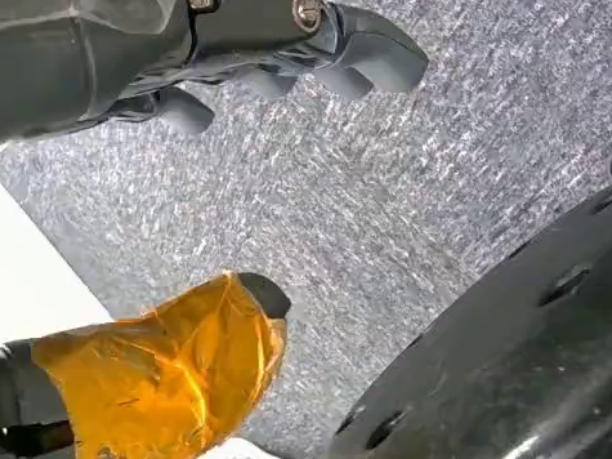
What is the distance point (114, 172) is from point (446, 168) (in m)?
0.739

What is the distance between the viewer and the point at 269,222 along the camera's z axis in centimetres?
99.6

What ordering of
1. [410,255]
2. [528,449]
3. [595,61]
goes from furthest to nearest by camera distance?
[410,255], [595,61], [528,449]

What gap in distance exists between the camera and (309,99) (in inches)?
33.38

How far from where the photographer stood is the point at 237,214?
3.391 ft

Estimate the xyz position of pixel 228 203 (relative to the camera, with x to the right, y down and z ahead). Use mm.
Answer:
(-145, -48, 1035)

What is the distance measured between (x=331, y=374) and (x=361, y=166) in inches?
17.20

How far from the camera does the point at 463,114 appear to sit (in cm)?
72.6

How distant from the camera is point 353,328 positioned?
3.229 ft

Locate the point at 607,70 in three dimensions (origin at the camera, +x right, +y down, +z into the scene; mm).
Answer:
(325, -171, 616)

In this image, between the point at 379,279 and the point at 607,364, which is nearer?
the point at 607,364

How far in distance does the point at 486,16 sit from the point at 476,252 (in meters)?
0.309

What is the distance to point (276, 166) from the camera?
0.938 m

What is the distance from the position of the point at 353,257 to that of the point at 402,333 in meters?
0.152

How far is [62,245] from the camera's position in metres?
1.447

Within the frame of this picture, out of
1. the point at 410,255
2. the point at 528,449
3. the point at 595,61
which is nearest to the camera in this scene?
the point at 528,449

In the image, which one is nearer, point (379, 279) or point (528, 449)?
point (528, 449)

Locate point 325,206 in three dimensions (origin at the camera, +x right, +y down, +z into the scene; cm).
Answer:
(3.0, -3.6, 91.2)

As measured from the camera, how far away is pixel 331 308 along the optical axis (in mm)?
995

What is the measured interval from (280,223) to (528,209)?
0.422 meters

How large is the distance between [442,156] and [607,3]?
253 millimetres

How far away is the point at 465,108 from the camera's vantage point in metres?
0.722
